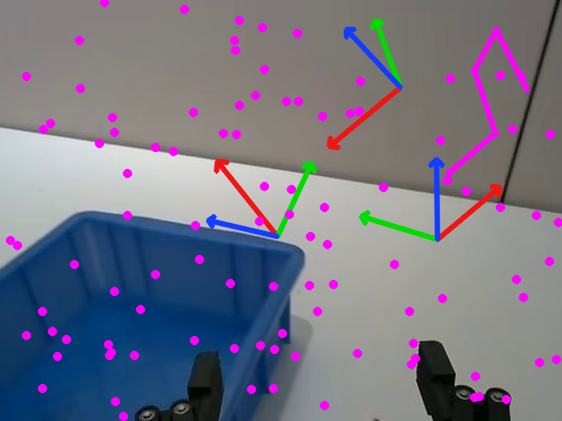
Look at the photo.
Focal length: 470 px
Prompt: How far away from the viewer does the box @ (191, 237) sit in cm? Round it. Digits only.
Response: 33

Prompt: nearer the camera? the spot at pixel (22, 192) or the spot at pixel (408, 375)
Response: spot at pixel (408, 375)

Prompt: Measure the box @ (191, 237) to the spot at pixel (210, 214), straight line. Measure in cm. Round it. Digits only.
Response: 16

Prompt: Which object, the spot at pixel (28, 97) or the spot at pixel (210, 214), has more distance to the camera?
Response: spot at pixel (28, 97)

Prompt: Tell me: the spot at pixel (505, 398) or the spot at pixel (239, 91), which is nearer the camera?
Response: spot at pixel (505, 398)

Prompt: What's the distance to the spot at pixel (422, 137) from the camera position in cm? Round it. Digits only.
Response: 51

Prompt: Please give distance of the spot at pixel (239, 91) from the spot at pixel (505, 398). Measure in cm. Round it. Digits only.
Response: 47

